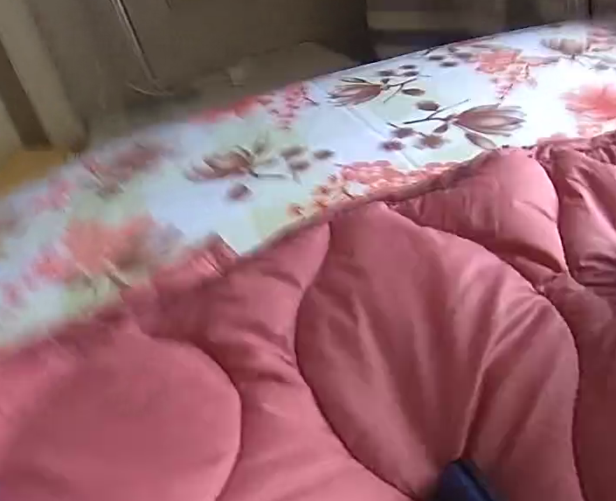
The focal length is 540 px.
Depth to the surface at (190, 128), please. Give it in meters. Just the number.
0.458
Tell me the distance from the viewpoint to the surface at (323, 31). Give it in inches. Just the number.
47.7
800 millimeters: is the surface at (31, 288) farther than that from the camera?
no
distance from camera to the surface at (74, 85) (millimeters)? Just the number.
1070
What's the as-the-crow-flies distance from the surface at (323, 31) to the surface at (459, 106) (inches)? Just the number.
36.2
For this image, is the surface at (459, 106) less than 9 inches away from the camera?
no
